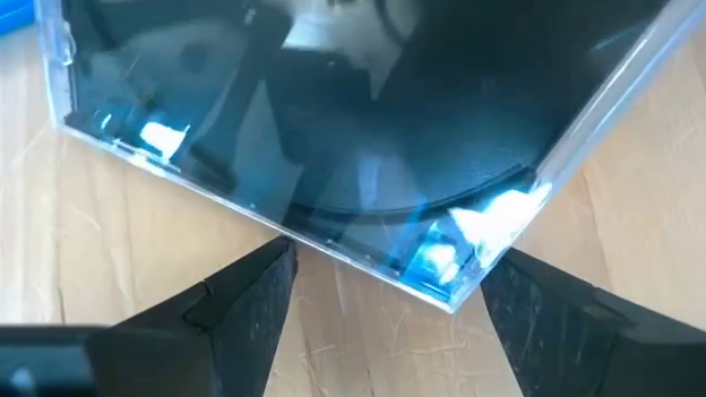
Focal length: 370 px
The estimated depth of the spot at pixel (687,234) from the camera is 10.9cm.
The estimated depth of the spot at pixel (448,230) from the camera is 9.3cm.
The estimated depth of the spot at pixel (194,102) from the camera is 9.8cm.
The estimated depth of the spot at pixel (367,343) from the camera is 10.0cm.
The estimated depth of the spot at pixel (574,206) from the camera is 10.9cm.
